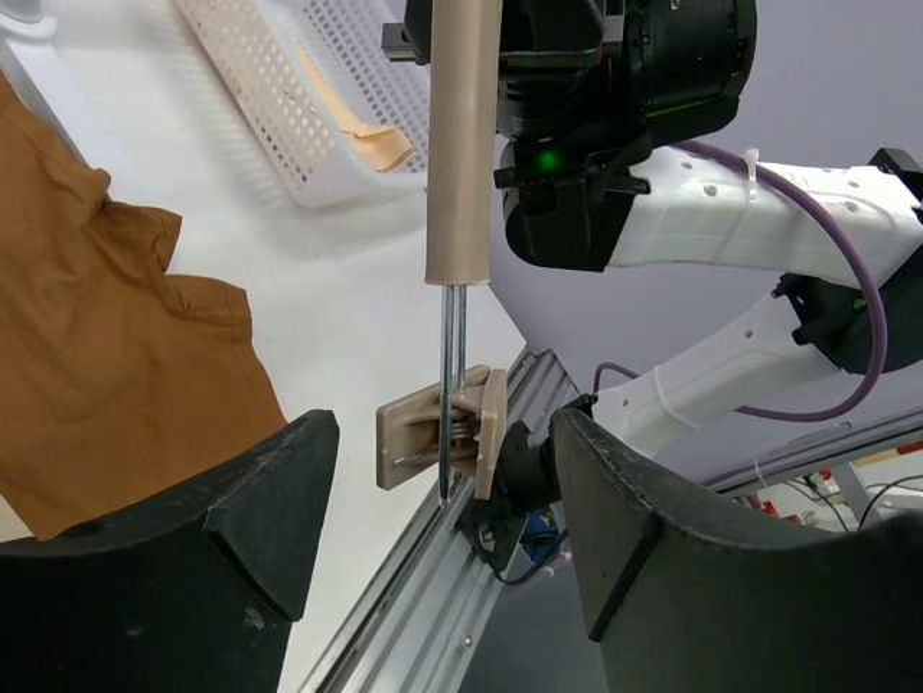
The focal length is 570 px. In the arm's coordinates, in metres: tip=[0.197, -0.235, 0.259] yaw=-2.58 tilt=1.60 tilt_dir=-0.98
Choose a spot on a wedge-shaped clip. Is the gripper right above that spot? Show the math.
Wedge-shaped clip: at (408, 419)
Spot straight below the gripper: (443, 416)
Offset right in the image ≈ -0.014 m
Offset up in the image ≈ -0.009 m
Image right, in the arm's axes = (cos(yaw), sin(yaw)) = (cos(-2.58), sin(-2.58)) = (-0.846, -0.533)
Image up, in the arm's axes = (-sin(yaw), cos(yaw)) = (0.533, -0.846)
Move = offset right · image right + offset up · image up = -0.014 · (-0.846, -0.533) + (-0.009) · (0.533, -0.846) = (0.007, 0.015) m
Goal = tip + move = (0.197, -0.235) + (0.007, 0.015) = (0.204, -0.220) m
Distance to move = √(0.007² + 0.015²) = 0.017 m
Lined up (within 0.02 m)? 0.017 < 0.02, so yes
